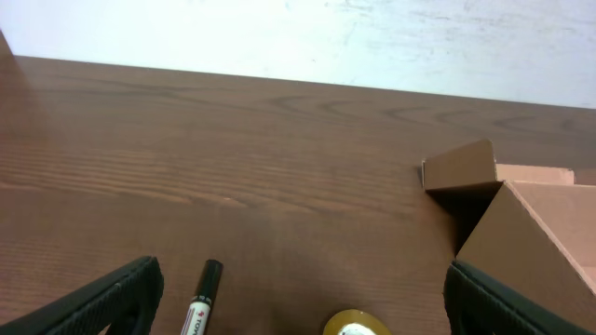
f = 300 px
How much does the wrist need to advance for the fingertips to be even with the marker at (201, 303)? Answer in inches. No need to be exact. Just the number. 3
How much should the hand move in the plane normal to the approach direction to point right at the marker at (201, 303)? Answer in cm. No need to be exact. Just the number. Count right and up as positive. (-7, -12)
